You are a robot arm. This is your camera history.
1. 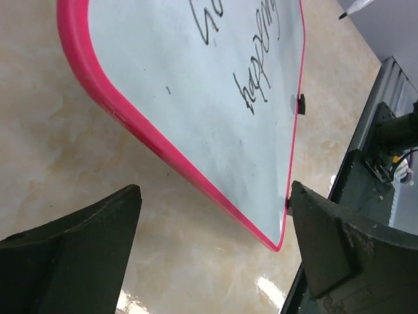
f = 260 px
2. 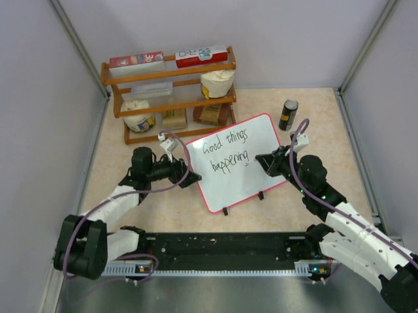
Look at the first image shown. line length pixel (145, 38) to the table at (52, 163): 16.3 cm
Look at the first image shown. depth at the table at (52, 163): 20.3 cm
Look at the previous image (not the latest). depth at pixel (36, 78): 21.6 cm
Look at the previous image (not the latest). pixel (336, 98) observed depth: 47.2 cm
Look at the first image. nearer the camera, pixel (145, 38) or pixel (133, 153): Pixel (145, 38)
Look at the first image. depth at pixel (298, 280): 30.7 cm
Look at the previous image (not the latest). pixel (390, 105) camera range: 56.8 cm
